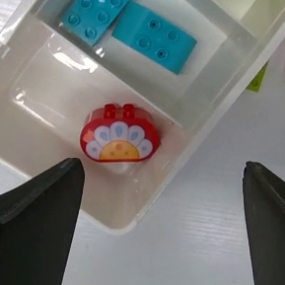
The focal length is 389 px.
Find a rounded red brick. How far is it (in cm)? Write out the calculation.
Pixel: (119, 137)
Edge pixels: (80, 133), (160, 133)
Size in the image = 160 − 80 = 80 px
Actual size ≈ 6.5 cm
Depth = focal length × actual size / size in the image = 389 × 6.5 / 80 = 31.6 cm
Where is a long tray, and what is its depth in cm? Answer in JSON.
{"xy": [9, 51], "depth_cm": 25.5}
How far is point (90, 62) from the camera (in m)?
0.33
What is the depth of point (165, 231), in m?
0.38
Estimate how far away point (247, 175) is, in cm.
13.6
